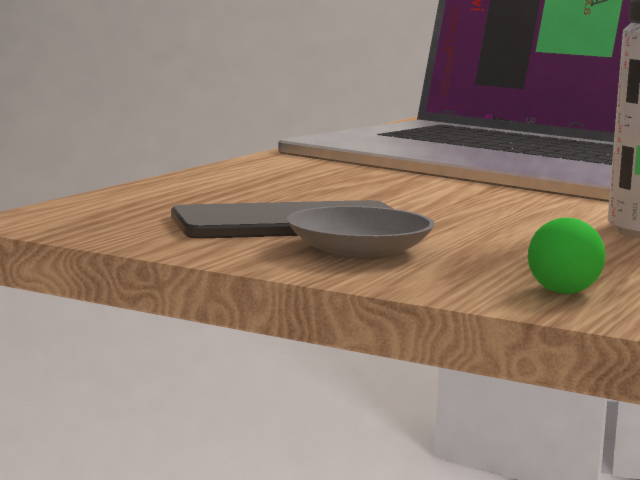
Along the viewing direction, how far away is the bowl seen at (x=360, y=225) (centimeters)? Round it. 76 cm
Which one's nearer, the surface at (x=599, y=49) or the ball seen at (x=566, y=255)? the ball seen at (x=566, y=255)
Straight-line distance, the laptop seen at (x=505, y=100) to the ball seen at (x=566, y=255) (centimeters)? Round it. 61 cm
